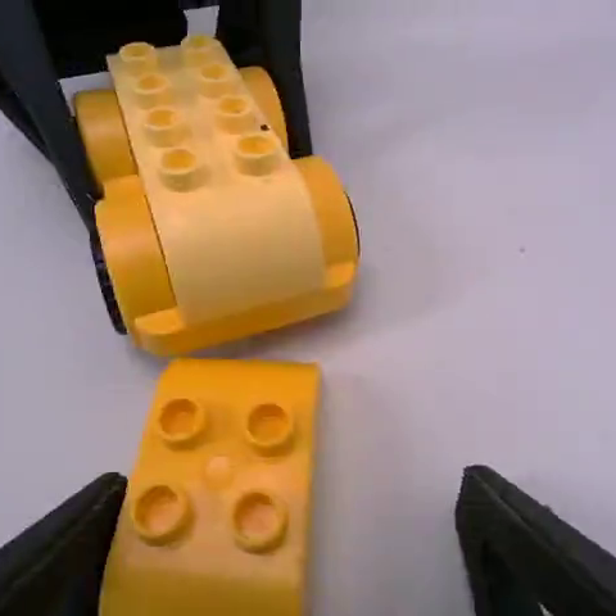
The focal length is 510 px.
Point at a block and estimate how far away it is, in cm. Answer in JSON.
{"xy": [217, 483], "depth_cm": 8.8}
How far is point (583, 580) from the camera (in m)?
0.057
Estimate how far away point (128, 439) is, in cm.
11.7
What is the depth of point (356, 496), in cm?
10.6
